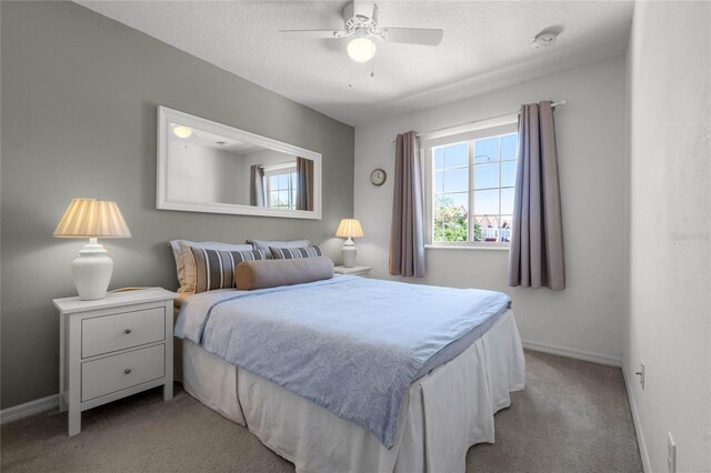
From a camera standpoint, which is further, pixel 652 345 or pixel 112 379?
pixel 112 379

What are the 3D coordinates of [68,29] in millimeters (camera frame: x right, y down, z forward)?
(-1857, -1340, 2061)

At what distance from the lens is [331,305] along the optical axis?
189 cm

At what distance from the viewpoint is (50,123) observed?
6.54 ft

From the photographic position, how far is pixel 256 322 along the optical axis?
1683 millimetres

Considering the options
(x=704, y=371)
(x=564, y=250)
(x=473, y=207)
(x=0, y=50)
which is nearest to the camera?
(x=704, y=371)

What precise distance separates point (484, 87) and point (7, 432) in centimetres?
435

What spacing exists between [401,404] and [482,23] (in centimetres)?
252

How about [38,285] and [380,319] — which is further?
[38,285]

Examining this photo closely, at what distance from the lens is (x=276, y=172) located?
334 cm

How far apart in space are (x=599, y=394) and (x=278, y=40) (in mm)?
3439

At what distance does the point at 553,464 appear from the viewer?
1501 mm

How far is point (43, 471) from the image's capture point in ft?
4.72

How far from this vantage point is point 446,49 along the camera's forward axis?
2.60 m

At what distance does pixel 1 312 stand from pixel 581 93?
14.7ft

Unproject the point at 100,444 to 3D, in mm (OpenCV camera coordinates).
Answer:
(-1297, 1060, 1621)

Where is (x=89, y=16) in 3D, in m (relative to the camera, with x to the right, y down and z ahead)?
(-1.79, -1.49, 2.15)

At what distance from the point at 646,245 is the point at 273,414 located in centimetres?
203

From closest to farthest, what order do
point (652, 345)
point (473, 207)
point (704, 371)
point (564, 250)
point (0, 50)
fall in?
point (704, 371) → point (652, 345) → point (0, 50) → point (564, 250) → point (473, 207)

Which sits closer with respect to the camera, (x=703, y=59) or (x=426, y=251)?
(x=703, y=59)

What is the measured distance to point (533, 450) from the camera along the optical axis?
1593mm

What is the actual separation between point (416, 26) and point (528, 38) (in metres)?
0.89

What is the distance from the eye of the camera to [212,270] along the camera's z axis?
2393 millimetres
